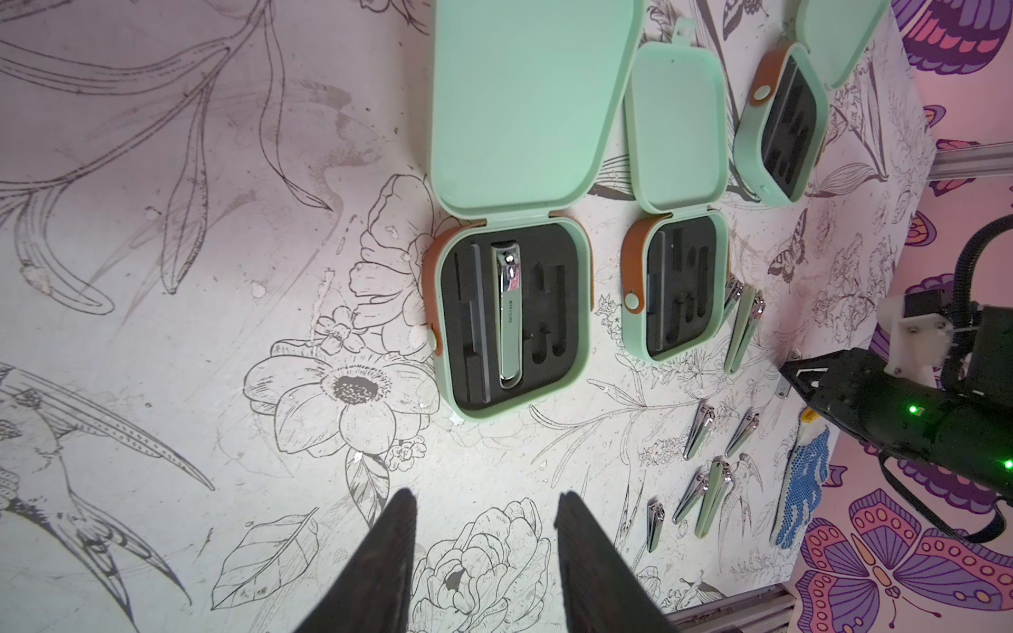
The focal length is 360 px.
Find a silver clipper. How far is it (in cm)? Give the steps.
Location: (510, 318)
Edge pixels: (505, 242), (513, 386)
Span in the image = √((513 - 505)² + (386 - 242)²) = 144 px
Real span ≈ 8.5 cm
Distance from the camera = focal length · real span / span in the image = 360 · 8.5 / 144 = 21.2 cm
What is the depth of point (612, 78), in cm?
18.4
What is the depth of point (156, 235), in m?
0.143
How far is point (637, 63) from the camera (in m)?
0.241
